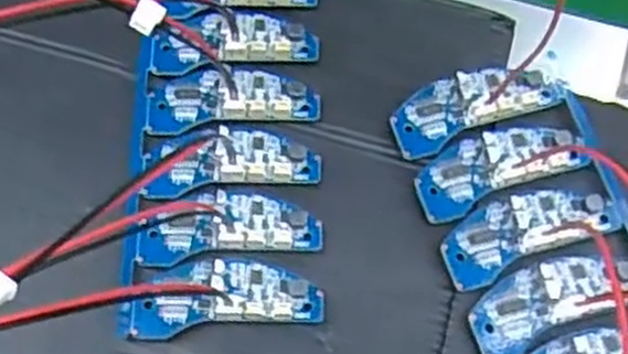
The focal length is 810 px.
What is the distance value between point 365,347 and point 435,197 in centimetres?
6.0

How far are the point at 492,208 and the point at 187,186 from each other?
11.0cm

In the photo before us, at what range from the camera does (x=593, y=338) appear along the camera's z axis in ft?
0.912

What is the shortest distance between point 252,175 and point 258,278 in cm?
3.9

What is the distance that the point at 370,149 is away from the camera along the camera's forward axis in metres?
0.307

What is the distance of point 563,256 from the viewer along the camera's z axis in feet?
0.957

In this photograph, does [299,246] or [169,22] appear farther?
[169,22]

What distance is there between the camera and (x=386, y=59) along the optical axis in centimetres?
32.9

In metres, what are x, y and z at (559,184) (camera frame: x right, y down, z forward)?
(0.088, 0.003, 0.305)

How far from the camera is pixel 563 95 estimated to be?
31.9 centimetres

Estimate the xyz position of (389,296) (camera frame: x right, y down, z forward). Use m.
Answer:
(0.026, 0.042, 0.287)

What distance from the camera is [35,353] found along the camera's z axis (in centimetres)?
26.4

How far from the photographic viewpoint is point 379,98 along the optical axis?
31.9 cm

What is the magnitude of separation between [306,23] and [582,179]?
0.121m

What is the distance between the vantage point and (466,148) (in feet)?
1.003

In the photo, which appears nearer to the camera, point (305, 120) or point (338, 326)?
point (338, 326)

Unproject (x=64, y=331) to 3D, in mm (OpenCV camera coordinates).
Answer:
(-84, 52, 267)

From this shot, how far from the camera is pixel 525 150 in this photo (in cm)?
30.6

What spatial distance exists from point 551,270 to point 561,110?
6.6 centimetres

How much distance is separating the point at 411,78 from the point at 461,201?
5.7cm

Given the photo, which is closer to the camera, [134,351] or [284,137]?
[134,351]
